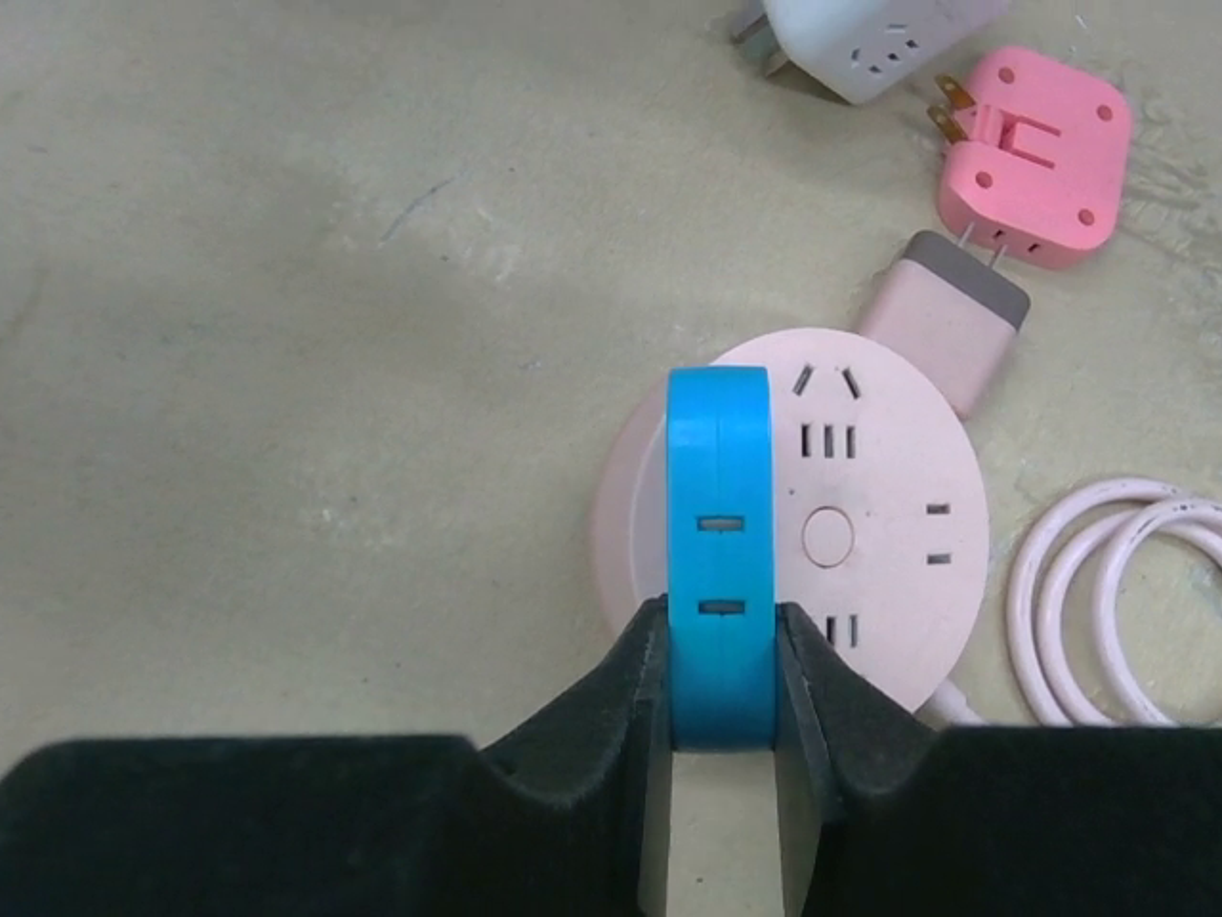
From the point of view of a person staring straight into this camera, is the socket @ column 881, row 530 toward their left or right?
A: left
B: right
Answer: A: left
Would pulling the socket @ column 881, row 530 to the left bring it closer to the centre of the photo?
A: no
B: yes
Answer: B: yes
